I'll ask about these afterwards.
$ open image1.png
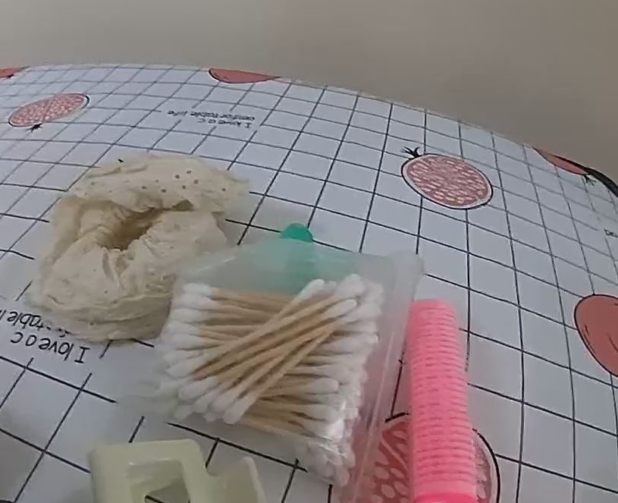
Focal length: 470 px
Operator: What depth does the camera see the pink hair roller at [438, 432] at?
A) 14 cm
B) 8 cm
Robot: A)
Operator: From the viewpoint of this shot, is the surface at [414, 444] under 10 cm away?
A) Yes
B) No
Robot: B)
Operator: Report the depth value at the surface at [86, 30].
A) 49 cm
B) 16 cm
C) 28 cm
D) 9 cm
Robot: A)
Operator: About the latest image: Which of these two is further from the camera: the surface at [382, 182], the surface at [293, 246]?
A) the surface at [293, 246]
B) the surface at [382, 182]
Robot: B)
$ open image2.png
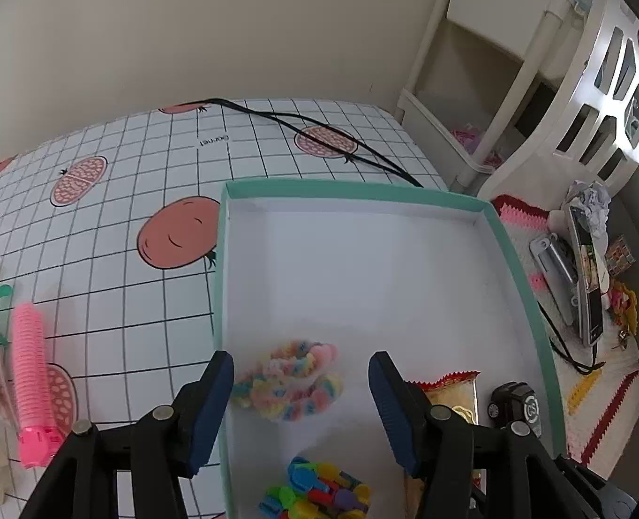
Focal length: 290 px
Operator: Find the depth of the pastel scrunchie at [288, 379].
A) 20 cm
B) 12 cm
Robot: B)
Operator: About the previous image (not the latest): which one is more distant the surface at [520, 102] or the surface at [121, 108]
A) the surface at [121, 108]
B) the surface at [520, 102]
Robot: B)
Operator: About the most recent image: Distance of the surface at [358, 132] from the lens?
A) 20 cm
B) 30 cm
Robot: B)
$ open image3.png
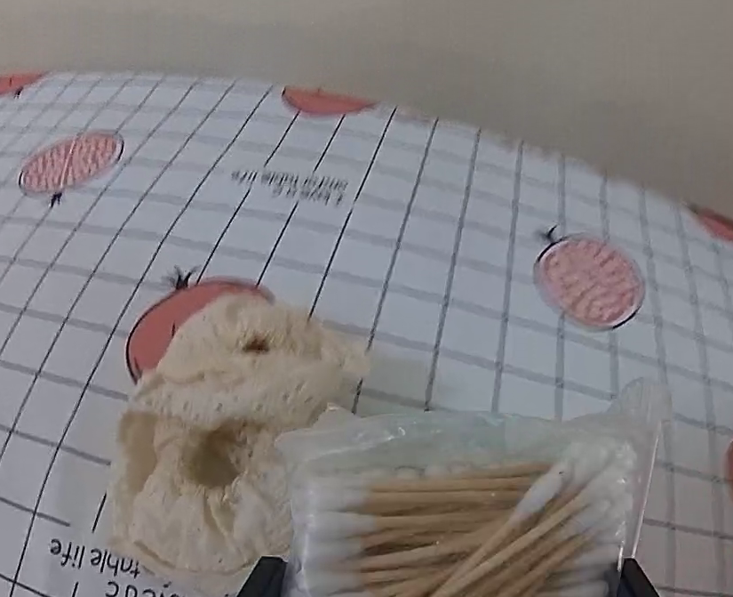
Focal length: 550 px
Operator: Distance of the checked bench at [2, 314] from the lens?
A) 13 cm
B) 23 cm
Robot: B)
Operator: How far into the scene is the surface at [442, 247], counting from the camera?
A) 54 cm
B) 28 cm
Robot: B)
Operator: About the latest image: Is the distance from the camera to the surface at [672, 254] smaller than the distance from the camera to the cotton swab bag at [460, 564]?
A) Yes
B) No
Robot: B)
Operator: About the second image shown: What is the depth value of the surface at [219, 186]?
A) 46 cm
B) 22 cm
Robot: B)
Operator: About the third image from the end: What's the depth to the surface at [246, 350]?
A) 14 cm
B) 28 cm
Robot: A)
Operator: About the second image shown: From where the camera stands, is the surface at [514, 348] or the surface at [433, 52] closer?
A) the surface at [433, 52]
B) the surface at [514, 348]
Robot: B)
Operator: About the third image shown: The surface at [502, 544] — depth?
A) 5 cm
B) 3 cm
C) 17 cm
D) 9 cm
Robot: D)
